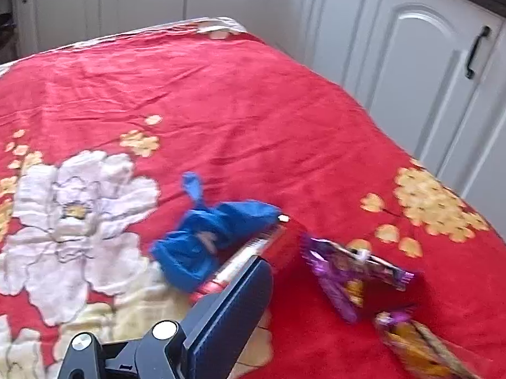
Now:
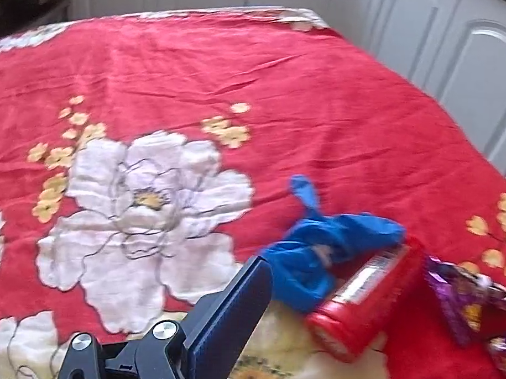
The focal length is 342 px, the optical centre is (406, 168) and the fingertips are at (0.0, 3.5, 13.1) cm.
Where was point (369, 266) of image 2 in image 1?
[245, 248]
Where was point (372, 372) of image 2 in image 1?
[255, 348]
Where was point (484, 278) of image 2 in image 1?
[364, 252]
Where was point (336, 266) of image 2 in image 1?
[220, 250]
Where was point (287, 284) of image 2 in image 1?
[174, 269]
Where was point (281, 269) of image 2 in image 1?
[168, 256]
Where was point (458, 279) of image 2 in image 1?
[337, 255]
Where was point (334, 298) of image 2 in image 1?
[213, 279]
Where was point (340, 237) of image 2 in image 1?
[219, 223]
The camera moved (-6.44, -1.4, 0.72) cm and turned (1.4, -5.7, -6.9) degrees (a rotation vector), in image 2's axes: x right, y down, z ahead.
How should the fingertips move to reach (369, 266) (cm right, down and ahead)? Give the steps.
Same point in image 1: (245, 248)
Lens distortion: too large to triangulate
Depth ~ 19.2 cm
Right of the camera ~ -2.2 cm
Down from the camera ~ 5.7 cm
From the fingertips = (right, down, depth) - fingertips = (-2.2, 5.7, 19.2) - (0.0, 3.5, 13.1) = (-2.2, 2.2, 6.1) cm
If I closed now, would that point be between the fingertips? no
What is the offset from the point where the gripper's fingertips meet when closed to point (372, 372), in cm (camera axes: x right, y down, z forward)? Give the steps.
Same point in image 1: (255, 348)
Lens distortion: too large to triangulate
Depth ~ 16.3 cm
Right of the camera ~ -1.9 cm
Down from the camera ~ 11.3 cm
From the fingertips = (right, down, depth) - fingertips = (-1.9, 11.3, 16.3) - (0.0, 3.5, 13.1) = (-1.9, 7.8, 3.2) cm
If I closed now, would that point be between the fingertips? no
